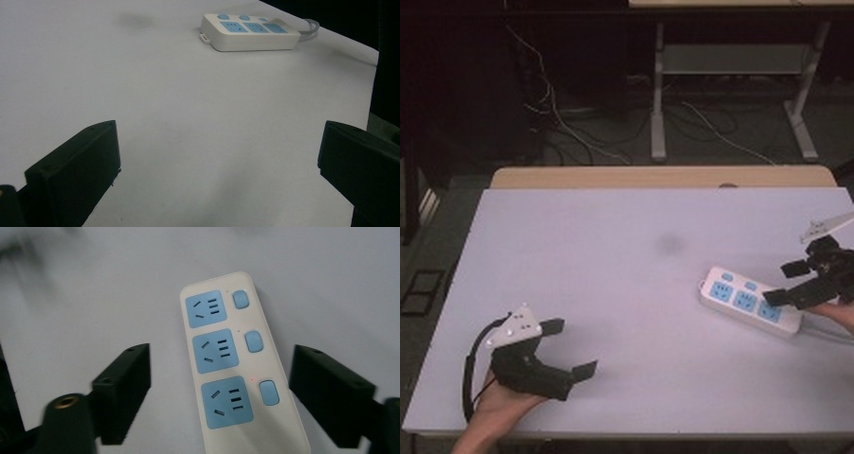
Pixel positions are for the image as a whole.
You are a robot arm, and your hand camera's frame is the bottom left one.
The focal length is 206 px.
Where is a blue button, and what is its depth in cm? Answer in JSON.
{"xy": [254, 340], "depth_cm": 16.7}
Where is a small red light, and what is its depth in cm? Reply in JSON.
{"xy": [253, 379], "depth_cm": 15.6}
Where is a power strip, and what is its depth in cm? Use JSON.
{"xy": [241, 369], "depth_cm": 16.1}
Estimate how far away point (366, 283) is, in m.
0.195
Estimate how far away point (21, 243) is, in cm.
34.2
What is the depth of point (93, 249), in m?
0.299
